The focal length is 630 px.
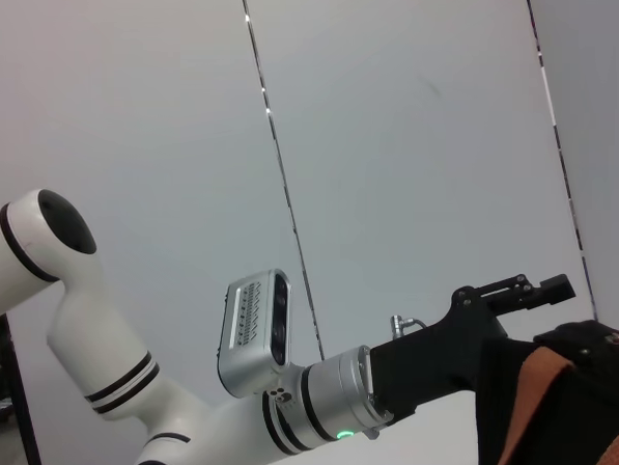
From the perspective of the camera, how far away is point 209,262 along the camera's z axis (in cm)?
85.3

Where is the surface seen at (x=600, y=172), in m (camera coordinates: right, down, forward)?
(0.392, -0.080, 0.844)

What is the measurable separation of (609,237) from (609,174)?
8.6 centimetres

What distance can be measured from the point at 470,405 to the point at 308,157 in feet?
1.295

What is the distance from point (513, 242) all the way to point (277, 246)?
0.338 m

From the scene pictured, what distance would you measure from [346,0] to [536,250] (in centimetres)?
44.3

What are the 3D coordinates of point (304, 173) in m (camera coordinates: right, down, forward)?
(-0.007, -0.081, 0.866)

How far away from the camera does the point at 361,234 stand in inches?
34.45

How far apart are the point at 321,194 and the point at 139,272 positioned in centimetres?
26.7

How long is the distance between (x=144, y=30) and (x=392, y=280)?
476mm

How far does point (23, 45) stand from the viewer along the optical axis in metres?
0.827

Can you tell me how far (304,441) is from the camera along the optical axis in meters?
0.481

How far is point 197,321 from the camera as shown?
85.2cm

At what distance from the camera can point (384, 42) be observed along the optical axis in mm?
878

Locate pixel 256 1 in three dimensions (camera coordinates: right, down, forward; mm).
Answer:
(-72, -314, 859)

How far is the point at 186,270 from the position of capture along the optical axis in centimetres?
85.0

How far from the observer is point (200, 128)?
2.792 feet

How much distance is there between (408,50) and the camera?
882 millimetres
